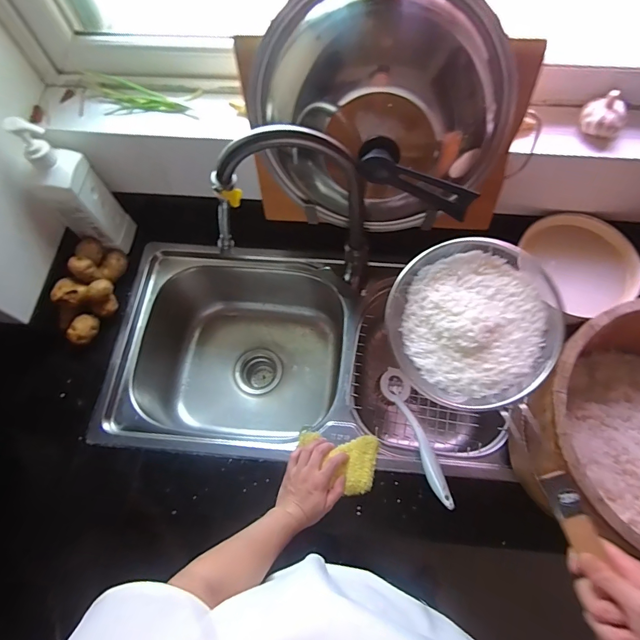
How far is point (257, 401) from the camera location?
0.928 m

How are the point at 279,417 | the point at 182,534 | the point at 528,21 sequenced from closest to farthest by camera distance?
the point at 182,534 < the point at 528,21 < the point at 279,417

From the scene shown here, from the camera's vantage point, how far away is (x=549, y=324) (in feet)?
1.654

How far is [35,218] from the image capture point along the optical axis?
71.0 centimetres

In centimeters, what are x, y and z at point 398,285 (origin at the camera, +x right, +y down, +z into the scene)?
(10.2, -4.4, 52.8)

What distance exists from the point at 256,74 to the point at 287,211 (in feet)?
0.718

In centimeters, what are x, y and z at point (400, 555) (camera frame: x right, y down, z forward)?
(12.5, 36.6, 61.5)

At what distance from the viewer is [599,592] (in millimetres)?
364

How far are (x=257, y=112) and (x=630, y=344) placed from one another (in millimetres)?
651

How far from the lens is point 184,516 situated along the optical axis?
666mm

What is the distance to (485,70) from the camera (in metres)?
0.547

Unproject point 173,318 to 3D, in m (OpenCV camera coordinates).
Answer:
(-0.313, -0.002, 0.895)

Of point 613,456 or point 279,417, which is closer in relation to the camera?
point 613,456

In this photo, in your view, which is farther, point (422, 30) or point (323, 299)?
point (323, 299)

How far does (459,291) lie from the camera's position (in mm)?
530

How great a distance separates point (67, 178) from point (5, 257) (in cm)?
15.9

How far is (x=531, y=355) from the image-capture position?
1.666 ft

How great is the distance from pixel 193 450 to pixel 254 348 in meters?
0.336

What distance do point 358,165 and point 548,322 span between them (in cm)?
31.2

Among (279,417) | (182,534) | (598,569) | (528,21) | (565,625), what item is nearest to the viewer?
(598,569)

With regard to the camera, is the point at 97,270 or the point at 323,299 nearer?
the point at 97,270

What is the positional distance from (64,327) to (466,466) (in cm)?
75.8

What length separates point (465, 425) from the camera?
2.703ft
